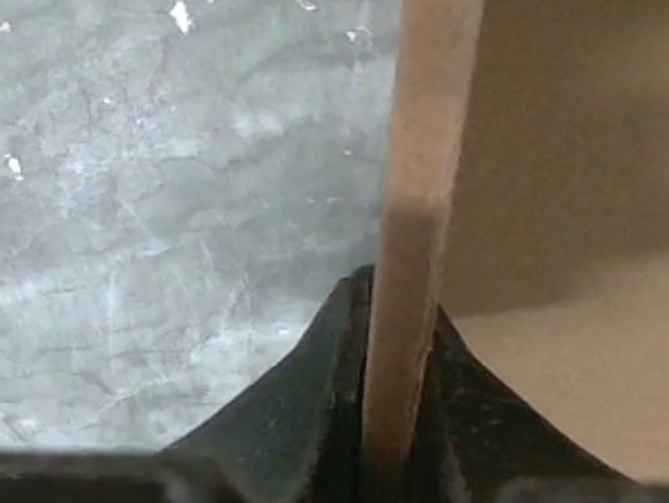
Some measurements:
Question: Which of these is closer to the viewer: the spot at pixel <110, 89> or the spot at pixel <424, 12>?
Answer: the spot at pixel <424, 12>

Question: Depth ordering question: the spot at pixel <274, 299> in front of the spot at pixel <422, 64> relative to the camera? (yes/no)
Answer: no

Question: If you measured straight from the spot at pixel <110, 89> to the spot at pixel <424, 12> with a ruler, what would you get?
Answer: 8.3 centimetres

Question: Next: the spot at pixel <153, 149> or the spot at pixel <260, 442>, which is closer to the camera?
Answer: the spot at pixel <260, 442>

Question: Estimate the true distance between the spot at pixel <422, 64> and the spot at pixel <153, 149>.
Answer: 8.3 centimetres

